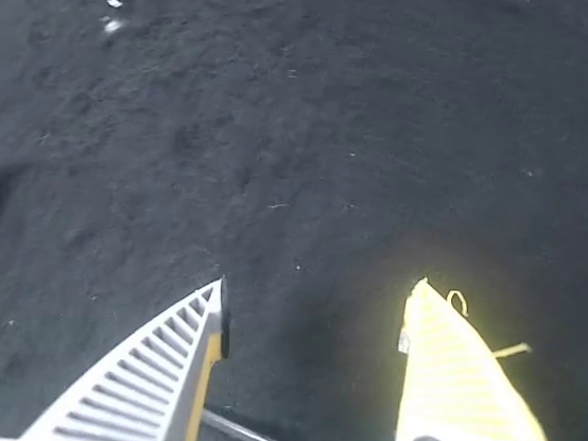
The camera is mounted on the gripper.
[INFO] pixel (226,385) or pixel (272,63) farther away: pixel (272,63)
[INFO] pixel (31,169) range from camera: 7.2 inches
[INFO] range to pixel (31,102): 7.6 inches
